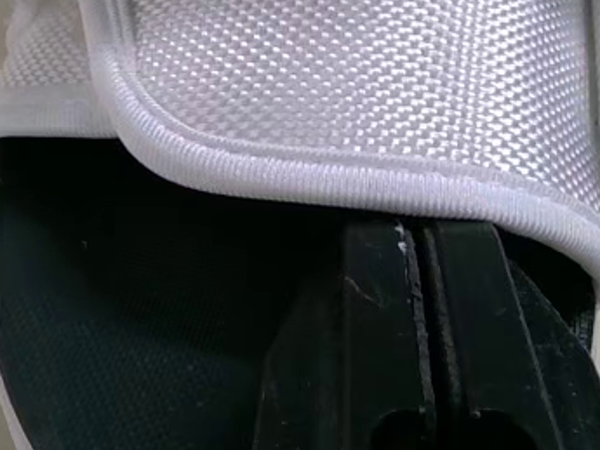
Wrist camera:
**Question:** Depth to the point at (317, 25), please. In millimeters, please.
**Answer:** Depth: 87 millimeters.

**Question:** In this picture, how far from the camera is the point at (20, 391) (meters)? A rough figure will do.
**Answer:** That's 0.10 meters.

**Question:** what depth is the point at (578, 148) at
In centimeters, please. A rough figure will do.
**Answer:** The point at (578, 148) sits about 9 centimeters away.

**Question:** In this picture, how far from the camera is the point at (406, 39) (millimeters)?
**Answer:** It's about 85 millimeters away.

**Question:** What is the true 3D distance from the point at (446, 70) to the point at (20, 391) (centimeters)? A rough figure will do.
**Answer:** It's about 7 centimeters.

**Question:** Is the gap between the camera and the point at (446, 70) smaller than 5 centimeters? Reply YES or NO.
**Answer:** NO

